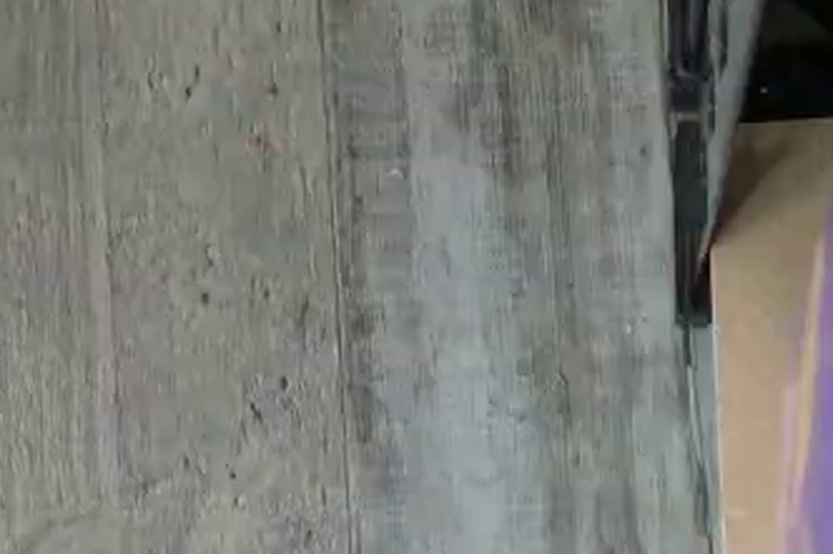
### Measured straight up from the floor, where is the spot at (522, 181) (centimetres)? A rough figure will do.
0

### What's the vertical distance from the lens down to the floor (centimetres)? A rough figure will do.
38

